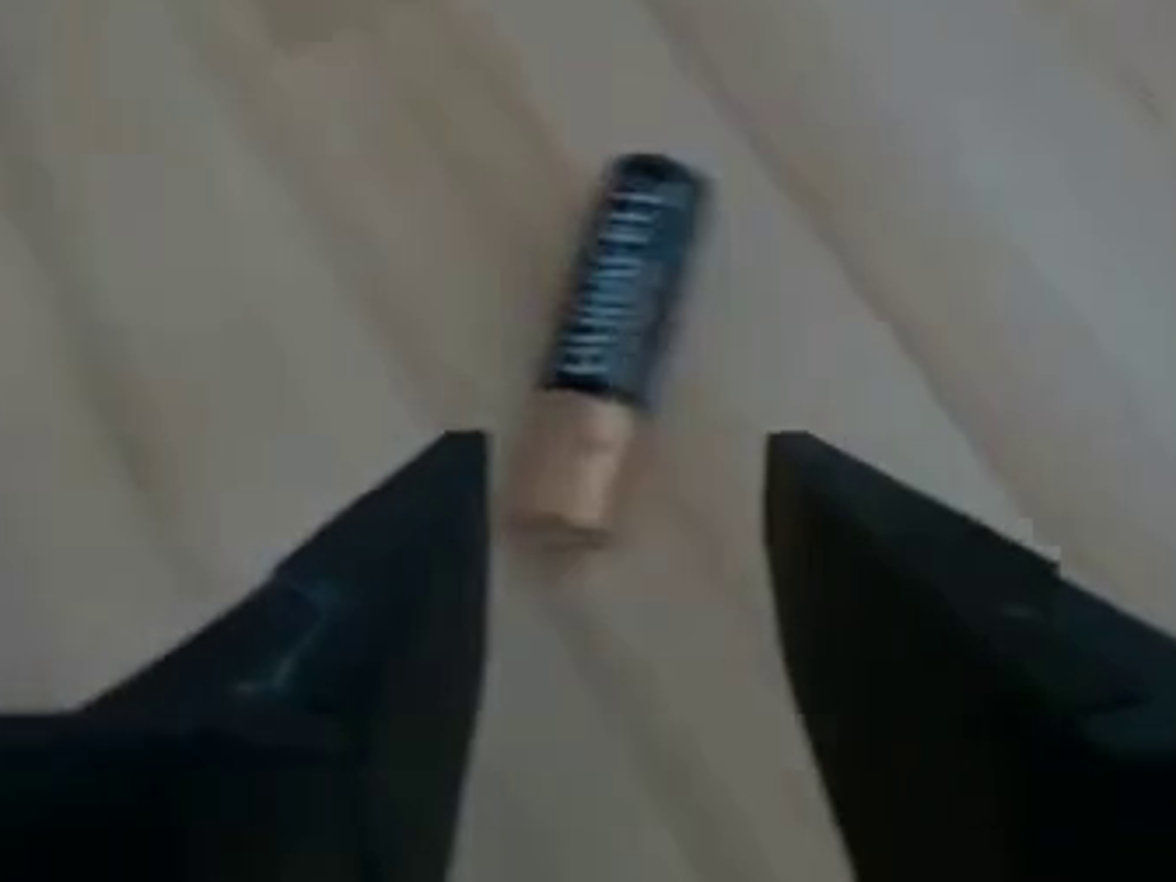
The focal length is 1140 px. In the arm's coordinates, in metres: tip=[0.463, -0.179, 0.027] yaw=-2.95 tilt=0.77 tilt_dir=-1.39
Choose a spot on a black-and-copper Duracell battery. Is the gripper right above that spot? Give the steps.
Black-and-copper Duracell battery: at (628, 278)
Going straight down, the gripper lands at: (597, 541)
Error right in the picture ≈ 0.004 m
Error up in the picture ≈ 0.031 m
Picture right, in the arm's axes = (cos(yaw), sin(yaw)) = (cos(-2.95), sin(-2.95)) = (-0.982, -0.190)
Picture up, in the arm's axes = (-sin(yaw), cos(yaw)) = (0.190, -0.982)
Move = error right · picture right + error up · picture up = 0.004 · (-0.982, -0.190) + 0.031 · (0.190, -0.982) = (0.002, -0.031) m
Goal = tip + move = (0.463, -0.179) + (0.002, -0.031) = (0.465, -0.210) m
Length of the move = √(0.002² + (-0.031)²) = 0.031 m
Lined up (within 0.02 m)? 0.031 ≥ 0.02, so no
